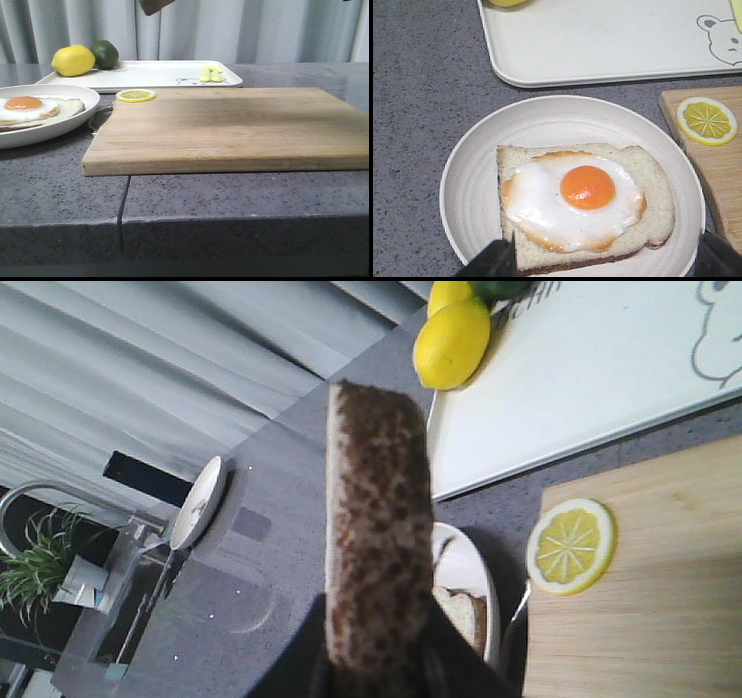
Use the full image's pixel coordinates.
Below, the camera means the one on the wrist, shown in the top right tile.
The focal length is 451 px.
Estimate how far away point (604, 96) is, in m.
0.447
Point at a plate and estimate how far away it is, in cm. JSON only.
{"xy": [474, 190], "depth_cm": 34.7}
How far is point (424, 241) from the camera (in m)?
0.322
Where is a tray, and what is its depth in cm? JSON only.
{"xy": [631, 23], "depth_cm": 52.6}
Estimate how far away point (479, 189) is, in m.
0.350
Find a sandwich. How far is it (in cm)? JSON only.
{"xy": [579, 201], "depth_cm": 33.4}
